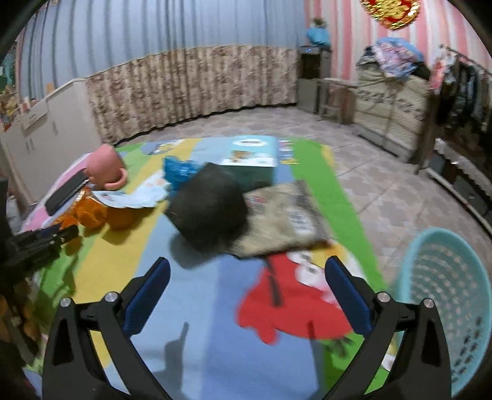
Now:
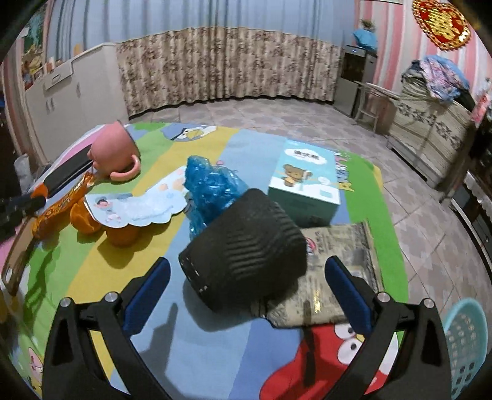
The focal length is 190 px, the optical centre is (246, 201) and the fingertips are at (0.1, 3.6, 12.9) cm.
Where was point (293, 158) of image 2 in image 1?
[240, 146]
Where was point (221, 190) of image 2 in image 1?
[189, 172]
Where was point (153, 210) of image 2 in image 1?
[143, 200]
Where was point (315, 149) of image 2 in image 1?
[260, 137]
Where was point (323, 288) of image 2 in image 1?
[272, 226]
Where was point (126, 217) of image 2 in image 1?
[124, 203]
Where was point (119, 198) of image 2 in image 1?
[116, 194]
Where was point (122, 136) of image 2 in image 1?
[111, 154]
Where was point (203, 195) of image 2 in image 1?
[176, 177]
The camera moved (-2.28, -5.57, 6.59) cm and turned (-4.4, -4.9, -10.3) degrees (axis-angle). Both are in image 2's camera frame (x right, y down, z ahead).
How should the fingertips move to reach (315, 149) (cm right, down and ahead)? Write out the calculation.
Same point in image 1: (260, 137)
Lens distortion: too large to triangulate
Depth ≈ 23.2 cm
Right of the camera ≈ 9.1 cm
Down from the camera ≈ -7.0 cm
Offset = (right, down, depth) − fingertips = (9.1, -7.0, 23.2) − (0.1, 3.6, 12.9) = (9.0, -10.6, 10.3) cm
If I closed now, would that point be between the fingertips? no
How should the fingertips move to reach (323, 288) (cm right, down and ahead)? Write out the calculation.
Same point in image 1: (272, 226)
Lens distortion: too large to triangulate
Depth ≈ 13.6 cm
Right of the camera ≈ 6.3 cm
Down from the camera ≈ 7.1 cm
Offset = (right, down, depth) − fingertips = (6.3, 7.1, 13.6) − (0.1, 3.6, 12.9) = (6.2, 3.5, 0.7) cm
If I closed now, would that point be between the fingertips? no
